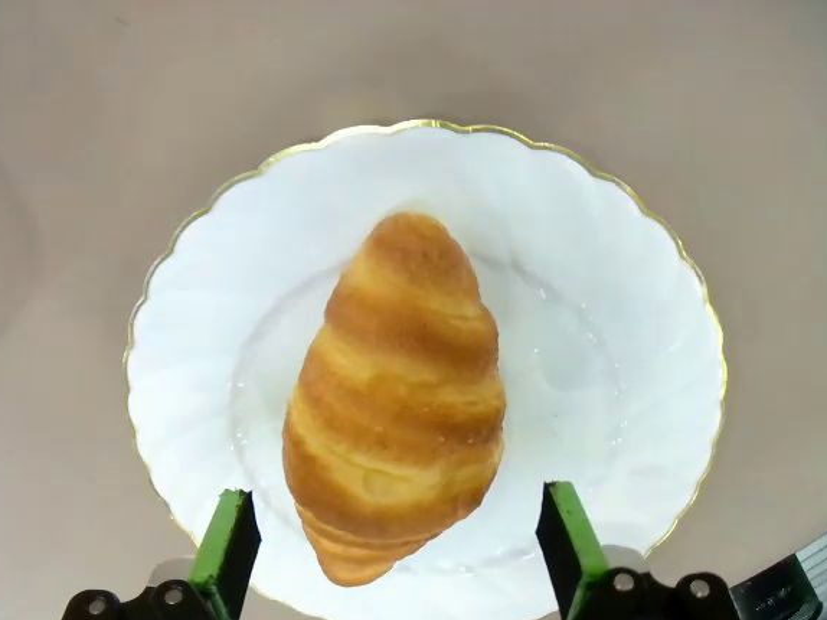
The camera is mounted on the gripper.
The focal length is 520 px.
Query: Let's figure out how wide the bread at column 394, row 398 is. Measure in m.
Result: 0.065 m
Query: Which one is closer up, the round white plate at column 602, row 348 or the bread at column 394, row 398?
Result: The bread
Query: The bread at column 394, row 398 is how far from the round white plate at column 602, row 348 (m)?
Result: 0.075 m
